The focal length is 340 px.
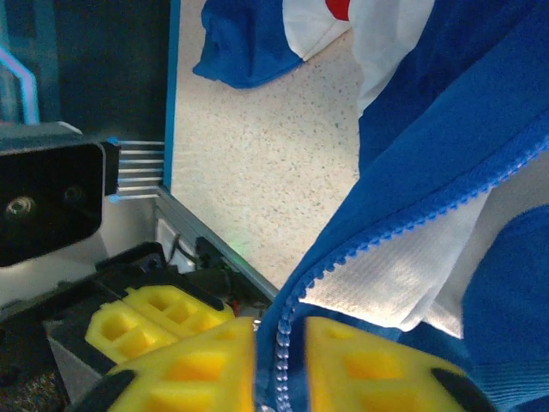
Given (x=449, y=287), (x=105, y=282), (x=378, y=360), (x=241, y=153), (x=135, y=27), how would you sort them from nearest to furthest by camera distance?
1. (x=378, y=360)
2. (x=105, y=282)
3. (x=449, y=287)
4. (x=241, y=153)
5. (x=135, y=27)

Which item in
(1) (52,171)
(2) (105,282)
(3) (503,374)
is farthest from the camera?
(3) (503,374)

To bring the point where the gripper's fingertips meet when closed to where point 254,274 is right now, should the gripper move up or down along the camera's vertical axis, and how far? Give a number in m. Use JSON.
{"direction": "down", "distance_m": 0.047}

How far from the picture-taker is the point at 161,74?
24.23 inches

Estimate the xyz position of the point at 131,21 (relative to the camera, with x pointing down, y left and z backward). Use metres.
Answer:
(-0.314, 0.242, -0.557)

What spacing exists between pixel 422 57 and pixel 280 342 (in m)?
0.201

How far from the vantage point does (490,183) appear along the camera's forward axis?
0.233ft

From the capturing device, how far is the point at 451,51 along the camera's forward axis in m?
0.193

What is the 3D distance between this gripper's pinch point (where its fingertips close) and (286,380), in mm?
14

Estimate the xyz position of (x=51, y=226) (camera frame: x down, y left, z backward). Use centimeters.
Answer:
(0.6, 8.1, -12.0)

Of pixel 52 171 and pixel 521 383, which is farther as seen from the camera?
pixel 521 383

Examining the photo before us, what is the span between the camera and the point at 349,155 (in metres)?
0.285

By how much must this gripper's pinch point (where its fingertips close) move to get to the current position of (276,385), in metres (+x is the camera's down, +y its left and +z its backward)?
(0.015, 0.001, -0.002)

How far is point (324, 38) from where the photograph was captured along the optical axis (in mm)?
283

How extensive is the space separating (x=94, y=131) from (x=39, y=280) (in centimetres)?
53.9

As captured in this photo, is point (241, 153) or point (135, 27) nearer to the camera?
point (241, 153)

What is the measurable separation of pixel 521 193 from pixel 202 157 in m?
0.422

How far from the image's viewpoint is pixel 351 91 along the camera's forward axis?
0.277m

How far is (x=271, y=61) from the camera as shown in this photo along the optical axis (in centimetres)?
33.2

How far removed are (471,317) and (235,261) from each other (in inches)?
12.62

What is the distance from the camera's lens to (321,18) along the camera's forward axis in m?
0.268

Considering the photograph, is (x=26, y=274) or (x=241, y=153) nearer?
(x=26, y=274)

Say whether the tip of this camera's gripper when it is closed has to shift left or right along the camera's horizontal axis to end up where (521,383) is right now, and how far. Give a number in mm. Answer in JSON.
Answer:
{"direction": "right", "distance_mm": 113}

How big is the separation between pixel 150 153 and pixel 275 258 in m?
0.404

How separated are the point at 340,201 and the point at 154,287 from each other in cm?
19.8

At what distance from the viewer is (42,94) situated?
0.524 m

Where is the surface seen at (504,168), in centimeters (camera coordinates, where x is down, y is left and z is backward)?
(-0.9, -4.9, -7.1)
